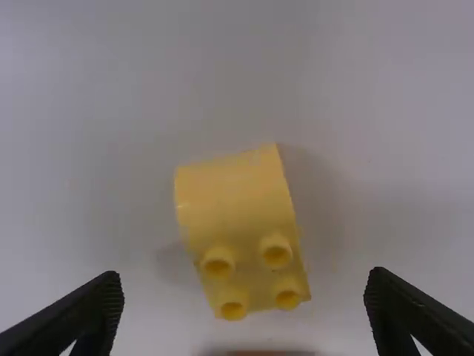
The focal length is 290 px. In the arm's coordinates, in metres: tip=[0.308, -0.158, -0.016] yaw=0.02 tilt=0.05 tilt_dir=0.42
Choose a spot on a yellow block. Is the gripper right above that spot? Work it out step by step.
Yellow block: pixel (241, 215)
Where the gripper would land: (244, 285)
Gap right in the image ≈ -0.001 m
Gap up in the image ≈ 0.029 m
Image right, in the arm's axes = (cos(yaw), sin(yaw)) = (cos(0.02), sin(0.02)) = (1.000, 0.020)
Image up, in the arm's axes = (-sin(yaw), cos(yaw)) = (-0.020, 1.000)
Move = gap right × image right + gap up × image up = -0.001 × (1.000, 0.020) + 0.029 × (-0.020, 1.000) = (-0.002, 0.029) m
Goal = tip + move = (0.308, -0.158) + (-0.002, 0.029) = (0.306, -0.129) m
Distance to move = √((-0.002)² + 0.029²) = 0.029 m
Lined up (within 0.02 m)? 0.029 ≥ 0.02, so no
